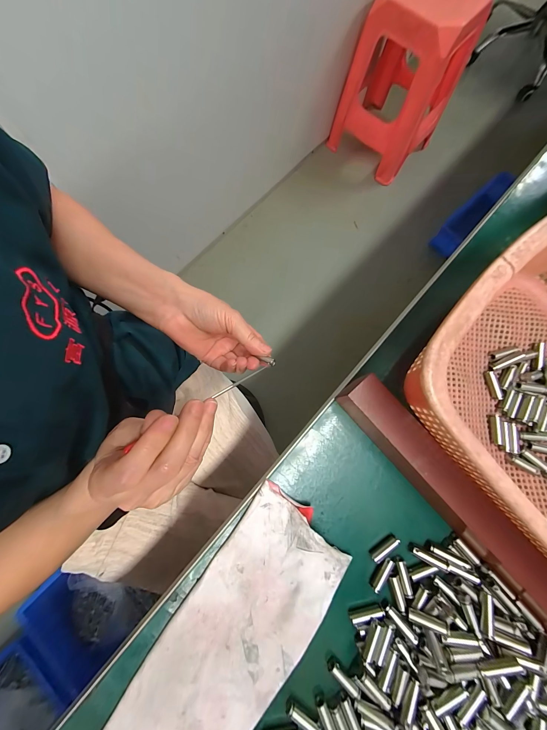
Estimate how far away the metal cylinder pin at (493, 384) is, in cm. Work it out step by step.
Opposite edges: (487, 370), (499, 401)
Actual size ~ 2.8 cm
Size in pixels = sqrt((499 - 487)**2 + (401 - 370)**2) = 33 px
Focal length ~ 260 px
Distance from the camera = focal length * actual size / size in pixels = 260 * 2.8 / 33 = 22.1 cm
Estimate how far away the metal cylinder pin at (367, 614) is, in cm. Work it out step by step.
Opposite edges: (350, 619), (384, 610)
Actual size ~ 2.6 cm
Size in pixels = sqrt((384 - 350)**2 + (619 - 610)**2) = 35 px
Distance from the camera = focal length * actual size / size in pixels = 260 * 2.6 / 35 = 19.3 cm
